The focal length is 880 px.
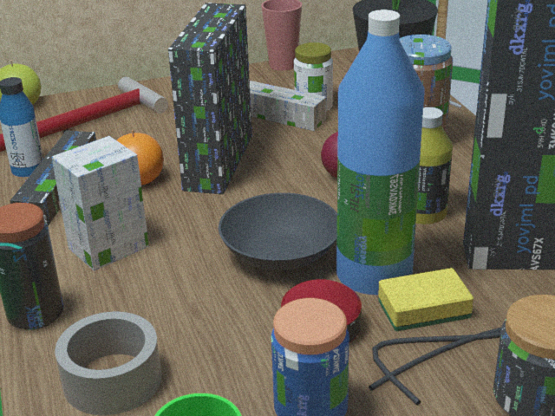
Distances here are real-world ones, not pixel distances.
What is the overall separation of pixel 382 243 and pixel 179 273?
0.246 m

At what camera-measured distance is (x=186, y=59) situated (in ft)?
3.585

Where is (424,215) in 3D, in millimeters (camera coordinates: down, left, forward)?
(9, -184, 1108)

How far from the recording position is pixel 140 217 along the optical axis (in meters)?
1.061

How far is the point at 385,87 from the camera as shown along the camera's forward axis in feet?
2.855

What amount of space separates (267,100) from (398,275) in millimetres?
463

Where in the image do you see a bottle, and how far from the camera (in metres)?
(19, 128), 1.206 metres

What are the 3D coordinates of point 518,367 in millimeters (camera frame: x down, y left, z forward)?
(144, -216, 794)

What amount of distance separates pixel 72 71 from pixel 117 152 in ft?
1.888

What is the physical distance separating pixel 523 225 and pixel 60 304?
52.2cm

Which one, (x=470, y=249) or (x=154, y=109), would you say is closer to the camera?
(x=470, y=249)

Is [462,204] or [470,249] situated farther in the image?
[462,204]

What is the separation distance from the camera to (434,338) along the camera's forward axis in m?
0.921

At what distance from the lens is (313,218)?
1.092 metres

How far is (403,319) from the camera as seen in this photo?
93.2cm

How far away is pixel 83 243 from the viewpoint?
3.416 feet

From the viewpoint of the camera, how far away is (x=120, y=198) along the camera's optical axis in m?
1.030

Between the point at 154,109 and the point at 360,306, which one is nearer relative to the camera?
the point at 360,306
